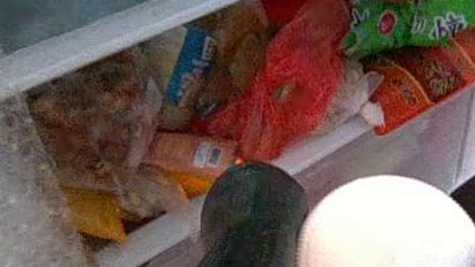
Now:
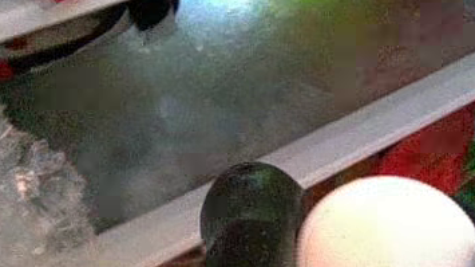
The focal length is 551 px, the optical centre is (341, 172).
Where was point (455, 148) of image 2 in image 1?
[333, 32]
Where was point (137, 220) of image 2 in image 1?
[30, 50]
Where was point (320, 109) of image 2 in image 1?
out of view
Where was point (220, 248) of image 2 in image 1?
on the gripper
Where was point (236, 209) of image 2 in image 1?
on the gripper
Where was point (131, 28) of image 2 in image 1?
out of view
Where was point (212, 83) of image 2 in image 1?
out of view
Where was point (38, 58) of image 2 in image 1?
out of view
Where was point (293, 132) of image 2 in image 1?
out of view
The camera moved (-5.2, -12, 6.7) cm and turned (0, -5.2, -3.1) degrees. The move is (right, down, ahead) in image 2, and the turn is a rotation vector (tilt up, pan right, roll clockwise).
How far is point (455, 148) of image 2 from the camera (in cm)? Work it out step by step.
Same point in image 1: (333, 32)
Lens distortion: small
Without the rotation = (333, 32) rotated by (0, 5.2, 3.1) degrees = (391, 33)
Parallax in y = 33 - 148 = -115 px
Pixels from centre = 33 - 172 = -139 px
Depth = (focal length · move down - pixels from centre · move ahead) / parallax = (551 · (-12) - (-139) · 6.7) / (-115) = (-6612 - (-931.3)) / (-115) = -5680.7 / (-115) = 49.4 cm
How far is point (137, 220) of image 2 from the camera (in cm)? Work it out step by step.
Same point in image 1: (30, 50)
Lens distortion: small
Without the rotation = (30, 50) rotated by (0, 5.2, 3.1) degrees = (99, 41)
Parallax in y = 41 - 220 = -179 px
Pixels from centre = 41 - 172 = -131 px
Depth = (focal length · move down - pixels from centre · move ahead) / parallax = (551 · (-12) - (-131) · 6.7) / (-179) = (-6612 - (-877.7)) / (-179) = -5734.3 / (-179) = 32.0 cm
